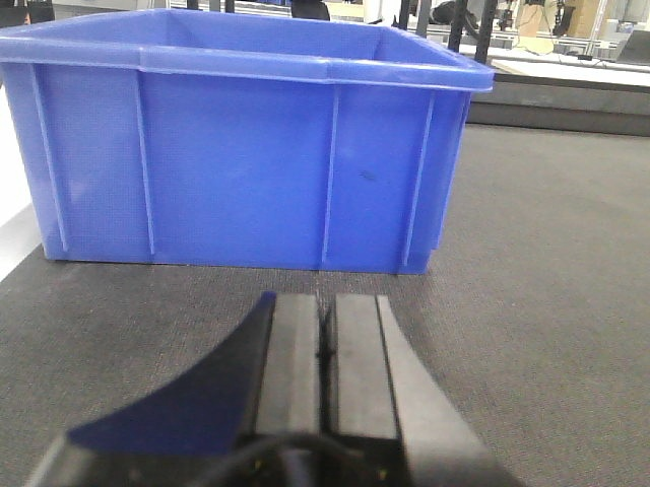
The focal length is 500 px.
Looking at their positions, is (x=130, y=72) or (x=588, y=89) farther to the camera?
(x=588, y=89)

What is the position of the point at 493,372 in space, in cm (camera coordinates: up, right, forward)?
(-9.6, 11.3, 32.0)

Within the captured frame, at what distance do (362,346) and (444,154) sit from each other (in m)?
0.306

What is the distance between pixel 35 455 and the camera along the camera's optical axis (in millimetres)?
239

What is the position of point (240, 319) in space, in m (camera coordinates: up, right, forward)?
(-0.068, -0.051, 0.347)

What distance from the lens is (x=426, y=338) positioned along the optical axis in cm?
34.7

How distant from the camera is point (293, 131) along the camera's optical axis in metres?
0.358

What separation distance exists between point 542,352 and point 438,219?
122 mm

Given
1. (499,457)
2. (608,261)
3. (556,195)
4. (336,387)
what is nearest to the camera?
(336,387)

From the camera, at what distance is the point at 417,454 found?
0.225 feet

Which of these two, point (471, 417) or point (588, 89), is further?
point (588, 89)

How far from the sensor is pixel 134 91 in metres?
0.336

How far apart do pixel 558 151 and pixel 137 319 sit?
737 mm

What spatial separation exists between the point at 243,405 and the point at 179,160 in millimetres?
312

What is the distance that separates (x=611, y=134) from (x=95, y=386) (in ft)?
3.294

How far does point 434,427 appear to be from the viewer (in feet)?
0.244

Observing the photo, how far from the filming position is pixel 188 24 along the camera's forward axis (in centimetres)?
70.9

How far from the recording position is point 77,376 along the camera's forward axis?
288 millimetres

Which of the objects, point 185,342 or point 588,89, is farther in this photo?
point 588,89

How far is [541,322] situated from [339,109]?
0.714 ft

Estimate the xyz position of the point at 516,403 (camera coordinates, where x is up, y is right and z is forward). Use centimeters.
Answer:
(-10.7, 11.9, 29.6)

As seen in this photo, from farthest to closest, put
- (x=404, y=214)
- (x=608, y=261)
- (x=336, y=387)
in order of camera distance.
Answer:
(x=608, y=261), (x=404, y=214), (x=336, y=387)

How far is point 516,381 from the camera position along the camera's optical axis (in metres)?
0.314
